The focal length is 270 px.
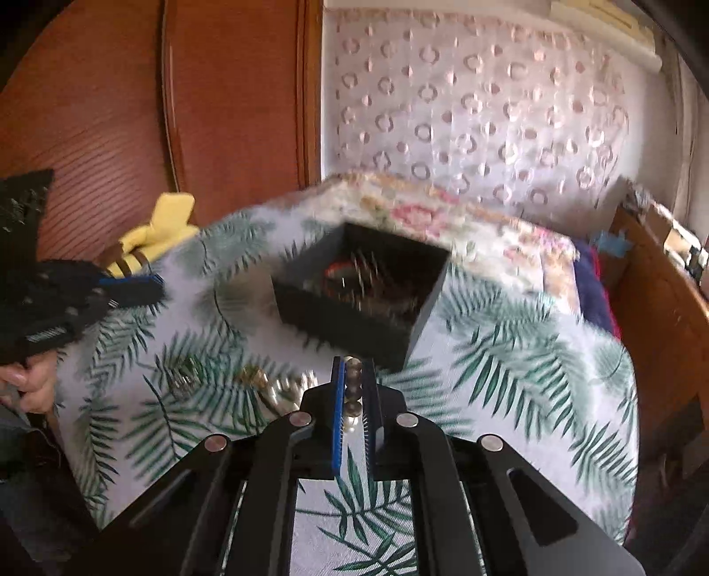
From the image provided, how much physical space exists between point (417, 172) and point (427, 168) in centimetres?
9.3

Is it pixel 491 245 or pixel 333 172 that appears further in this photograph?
pixel 333 172

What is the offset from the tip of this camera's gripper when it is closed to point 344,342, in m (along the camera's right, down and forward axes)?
(-0.009, 0.001, 0.100)

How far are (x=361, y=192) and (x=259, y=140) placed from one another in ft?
1.775

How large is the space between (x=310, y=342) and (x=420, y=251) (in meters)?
0.144

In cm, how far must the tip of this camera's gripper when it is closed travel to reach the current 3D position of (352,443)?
8.0

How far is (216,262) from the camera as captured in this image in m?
0.343

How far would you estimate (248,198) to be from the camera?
1.085 metres

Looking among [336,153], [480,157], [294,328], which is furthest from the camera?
[336,153]

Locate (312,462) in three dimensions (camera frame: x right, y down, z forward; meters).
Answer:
(-0.012, 0.047, 0.067)

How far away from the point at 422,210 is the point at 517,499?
124.4cm

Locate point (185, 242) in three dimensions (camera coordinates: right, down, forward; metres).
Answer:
(-0.282, -0.095, 0.390)

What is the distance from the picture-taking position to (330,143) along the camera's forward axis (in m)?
2.098

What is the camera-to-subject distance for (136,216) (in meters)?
0.666

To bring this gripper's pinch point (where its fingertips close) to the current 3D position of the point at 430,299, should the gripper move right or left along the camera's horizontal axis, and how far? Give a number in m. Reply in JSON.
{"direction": "right", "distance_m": 0.061}

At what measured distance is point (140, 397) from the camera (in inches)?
7.22

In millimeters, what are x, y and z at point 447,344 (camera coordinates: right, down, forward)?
(88, 43, 243)

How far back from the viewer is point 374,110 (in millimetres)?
1761

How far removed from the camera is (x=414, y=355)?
9.24 inches

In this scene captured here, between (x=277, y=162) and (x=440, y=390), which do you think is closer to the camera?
(x=440, y=390)

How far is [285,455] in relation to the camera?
6.4cm

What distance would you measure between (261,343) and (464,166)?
79.34 inches

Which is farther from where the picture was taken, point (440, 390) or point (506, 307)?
point (506, 307)

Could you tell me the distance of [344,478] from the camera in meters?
0.154

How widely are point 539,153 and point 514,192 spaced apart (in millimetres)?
372

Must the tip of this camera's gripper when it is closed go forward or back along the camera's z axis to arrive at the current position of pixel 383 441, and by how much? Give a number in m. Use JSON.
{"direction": "back", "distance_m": 0.054}

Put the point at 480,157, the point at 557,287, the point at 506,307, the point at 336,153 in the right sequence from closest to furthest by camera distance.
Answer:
1. the point at 506,307
2. the point at 557,287
3. the point at 480,157
4. the point at 336,153
